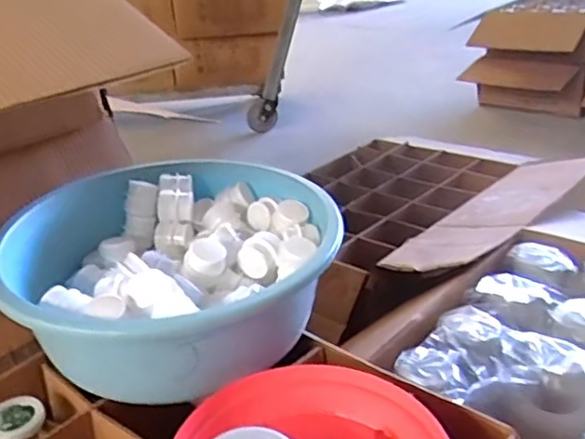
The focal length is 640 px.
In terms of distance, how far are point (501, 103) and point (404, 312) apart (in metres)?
2.022

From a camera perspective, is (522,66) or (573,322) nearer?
(573,322)

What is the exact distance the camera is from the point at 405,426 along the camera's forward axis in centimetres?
57.6

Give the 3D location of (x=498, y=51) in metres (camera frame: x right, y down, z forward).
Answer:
(0.878, -0.714, 2.720)

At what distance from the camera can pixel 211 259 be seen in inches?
26.65

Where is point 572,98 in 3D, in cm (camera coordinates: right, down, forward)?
(110.9, -48.1, 252.5)

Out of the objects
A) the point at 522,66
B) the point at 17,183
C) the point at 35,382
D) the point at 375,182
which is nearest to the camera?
the point at 35,382

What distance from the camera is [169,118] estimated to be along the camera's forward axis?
279.7cm

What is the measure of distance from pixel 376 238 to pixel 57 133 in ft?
2.449

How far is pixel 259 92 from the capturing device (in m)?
2.800

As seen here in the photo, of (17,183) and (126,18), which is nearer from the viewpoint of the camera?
(126,18)

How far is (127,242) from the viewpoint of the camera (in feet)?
2.584

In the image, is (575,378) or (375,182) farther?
(375,182)

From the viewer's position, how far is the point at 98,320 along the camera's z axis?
562 mm

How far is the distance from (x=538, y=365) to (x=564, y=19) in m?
2.185

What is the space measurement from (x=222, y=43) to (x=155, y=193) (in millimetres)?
2024

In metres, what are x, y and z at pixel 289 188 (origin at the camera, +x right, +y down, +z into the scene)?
(-0.003, -0.040, 0.822)

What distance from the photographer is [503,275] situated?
1.082 m

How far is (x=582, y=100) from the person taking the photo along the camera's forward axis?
247.8cm

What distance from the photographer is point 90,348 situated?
1.886ft

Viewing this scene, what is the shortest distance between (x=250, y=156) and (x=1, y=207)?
7.200 ft

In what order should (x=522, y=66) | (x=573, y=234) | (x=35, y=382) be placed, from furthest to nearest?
(x=522, y=66)
(x=573, y=234)
(x=35, y=382)

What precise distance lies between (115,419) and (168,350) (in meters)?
0.111
